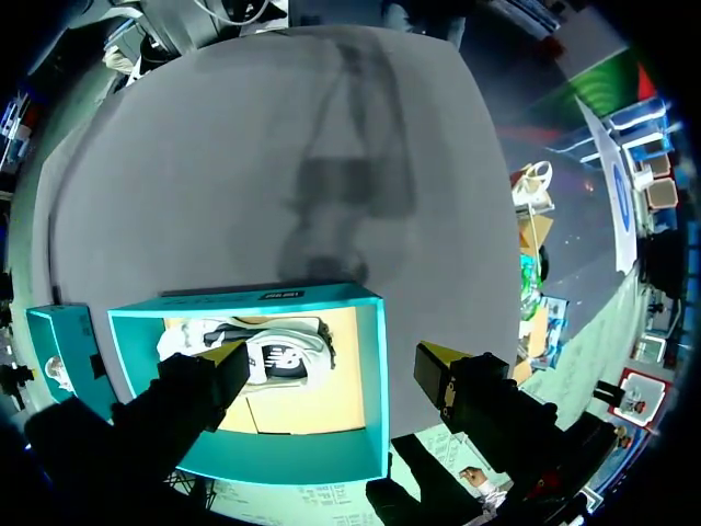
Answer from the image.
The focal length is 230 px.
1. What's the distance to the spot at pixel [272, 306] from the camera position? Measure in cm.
Close to 21.9 cm.
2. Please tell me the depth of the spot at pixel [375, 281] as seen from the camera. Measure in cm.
I'd say 37.1 cm.
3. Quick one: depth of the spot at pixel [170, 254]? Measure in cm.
Roughly 33.2 cm.
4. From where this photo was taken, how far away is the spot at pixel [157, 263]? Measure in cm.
32.8 cm, roughly.
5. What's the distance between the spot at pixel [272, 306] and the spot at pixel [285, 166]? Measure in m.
Estimated: 0.242 m.
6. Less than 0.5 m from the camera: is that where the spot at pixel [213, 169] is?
yes
